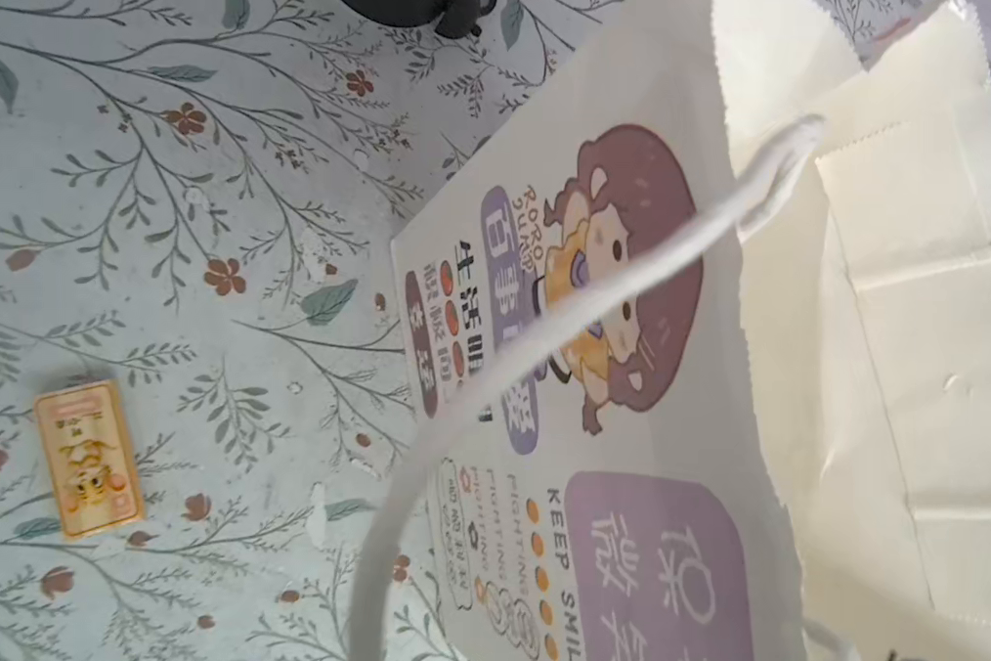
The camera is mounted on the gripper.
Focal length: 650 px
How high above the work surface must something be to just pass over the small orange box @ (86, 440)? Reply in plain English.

It reaches 1.5 cm.

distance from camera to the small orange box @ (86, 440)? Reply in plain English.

Estimated at 28.0 cm.

